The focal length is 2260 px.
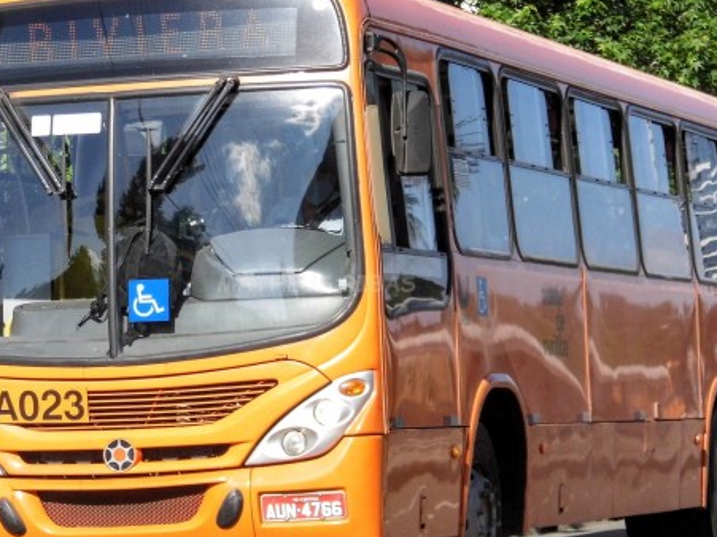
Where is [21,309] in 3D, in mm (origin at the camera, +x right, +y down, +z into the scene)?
(-1648, 198, 11025)

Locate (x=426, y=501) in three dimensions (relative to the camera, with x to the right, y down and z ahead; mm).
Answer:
(342, 1164, 11298)

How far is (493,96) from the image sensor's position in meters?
13.1

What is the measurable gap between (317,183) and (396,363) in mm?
946

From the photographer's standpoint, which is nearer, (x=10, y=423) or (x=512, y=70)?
(x=10, y=423)

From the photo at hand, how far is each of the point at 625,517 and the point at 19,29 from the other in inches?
226

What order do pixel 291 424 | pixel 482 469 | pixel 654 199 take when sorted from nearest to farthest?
pixel 291 424 → pixel 482 469 → pixel 654 199

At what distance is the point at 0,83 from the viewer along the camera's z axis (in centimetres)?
1133

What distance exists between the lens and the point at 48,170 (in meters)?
11.0

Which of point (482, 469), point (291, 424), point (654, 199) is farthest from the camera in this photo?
point (654, 199)

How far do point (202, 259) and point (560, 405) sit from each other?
3527 millimetres

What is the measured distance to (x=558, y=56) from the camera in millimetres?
14496

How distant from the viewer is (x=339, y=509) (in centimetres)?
1050

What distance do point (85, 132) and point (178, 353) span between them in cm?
125

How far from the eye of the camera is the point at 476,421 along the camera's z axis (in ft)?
39.6

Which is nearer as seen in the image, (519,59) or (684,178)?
(519,59)

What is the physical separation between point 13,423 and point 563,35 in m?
15.6

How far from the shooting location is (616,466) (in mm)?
14635

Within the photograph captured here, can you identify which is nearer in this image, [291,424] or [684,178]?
[291,424]

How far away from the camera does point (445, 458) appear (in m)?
11.6

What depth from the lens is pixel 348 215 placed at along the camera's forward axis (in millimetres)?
10753

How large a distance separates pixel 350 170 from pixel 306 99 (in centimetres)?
43

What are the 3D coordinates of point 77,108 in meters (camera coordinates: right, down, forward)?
(-1.38, -0.79, 11.10)
